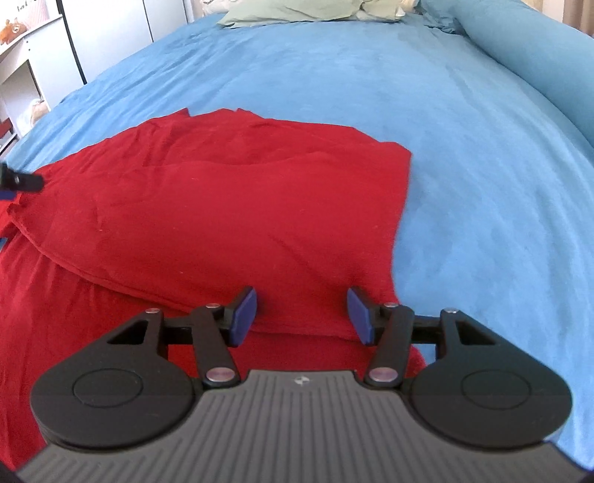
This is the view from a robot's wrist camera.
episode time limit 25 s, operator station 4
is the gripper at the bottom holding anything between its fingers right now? no, nothing between its fingers
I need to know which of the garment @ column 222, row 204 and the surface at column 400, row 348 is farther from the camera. the garment @ column 222, row 204
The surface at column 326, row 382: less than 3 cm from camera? no
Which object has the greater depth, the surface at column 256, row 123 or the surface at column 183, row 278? the surface at column 256, row 123
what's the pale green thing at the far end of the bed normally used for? It's a pillow, used for resting your head on while lying down.
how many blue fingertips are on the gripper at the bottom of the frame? There are two.
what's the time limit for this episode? 25 s
